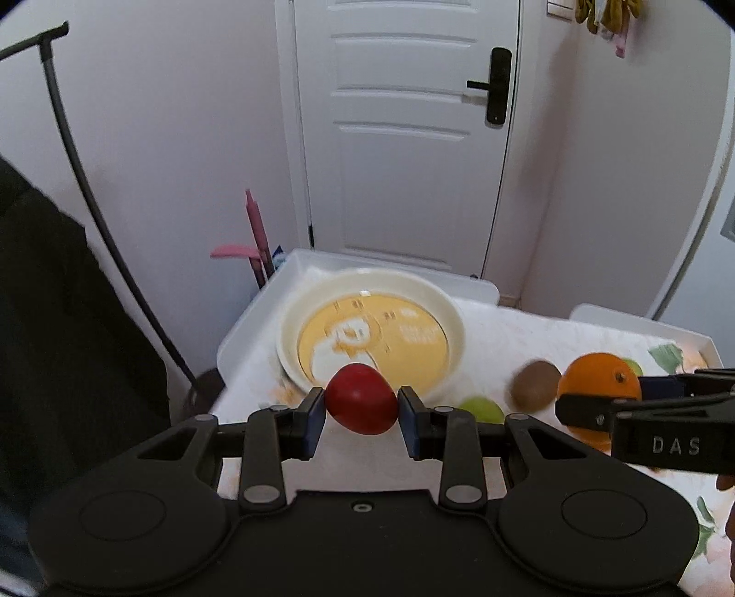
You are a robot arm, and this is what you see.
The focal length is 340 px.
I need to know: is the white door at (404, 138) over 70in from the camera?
no
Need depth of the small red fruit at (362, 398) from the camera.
14.1cm
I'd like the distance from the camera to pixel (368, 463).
28.0cm
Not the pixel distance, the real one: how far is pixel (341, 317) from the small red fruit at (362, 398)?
26.1cm
